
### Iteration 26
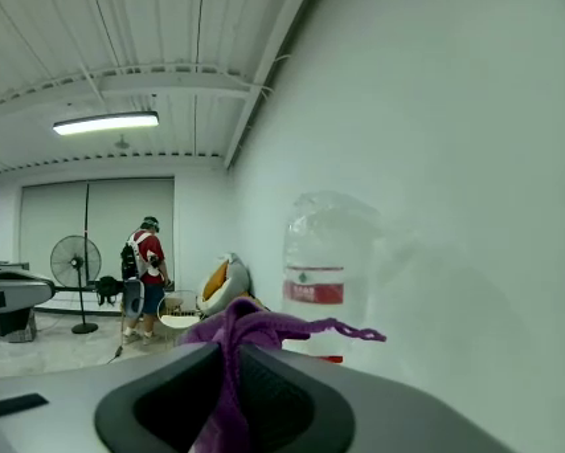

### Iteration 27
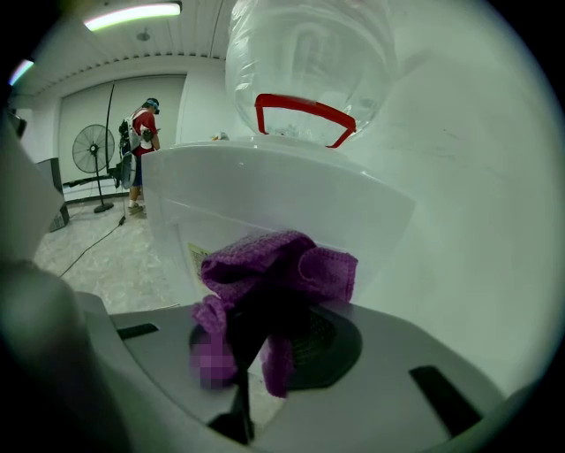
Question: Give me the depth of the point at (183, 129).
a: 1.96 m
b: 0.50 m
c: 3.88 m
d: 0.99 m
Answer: a

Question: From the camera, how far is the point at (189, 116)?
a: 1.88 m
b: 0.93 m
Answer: a

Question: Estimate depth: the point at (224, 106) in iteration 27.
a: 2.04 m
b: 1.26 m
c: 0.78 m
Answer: a

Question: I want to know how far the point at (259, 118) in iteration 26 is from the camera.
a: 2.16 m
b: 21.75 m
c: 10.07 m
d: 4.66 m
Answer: a

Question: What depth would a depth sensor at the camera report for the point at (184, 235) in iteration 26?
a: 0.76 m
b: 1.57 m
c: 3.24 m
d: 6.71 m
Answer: c

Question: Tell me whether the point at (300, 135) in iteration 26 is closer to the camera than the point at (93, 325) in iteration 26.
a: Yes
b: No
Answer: a

